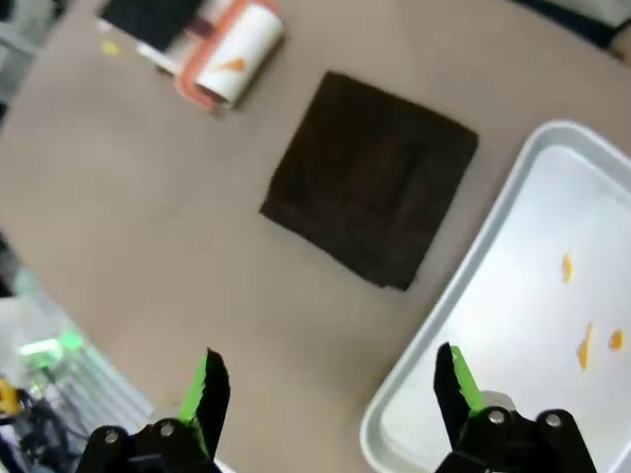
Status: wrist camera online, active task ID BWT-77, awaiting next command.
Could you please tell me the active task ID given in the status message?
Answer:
BWT-77
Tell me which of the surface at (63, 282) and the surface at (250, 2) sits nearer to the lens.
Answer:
surface at (250, 2)
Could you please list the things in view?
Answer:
Dark folded cloth, white tray, small orange scraps, white roll-shaped object, table, gripper fingers.
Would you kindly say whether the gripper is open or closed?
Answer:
The gripper is open.
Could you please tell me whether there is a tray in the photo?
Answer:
Yes, there is a tray on the right side.
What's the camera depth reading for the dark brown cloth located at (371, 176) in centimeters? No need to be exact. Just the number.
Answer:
35
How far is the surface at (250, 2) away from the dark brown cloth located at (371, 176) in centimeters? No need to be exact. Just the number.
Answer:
23
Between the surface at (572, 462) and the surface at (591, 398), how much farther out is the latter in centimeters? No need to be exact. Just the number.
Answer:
21
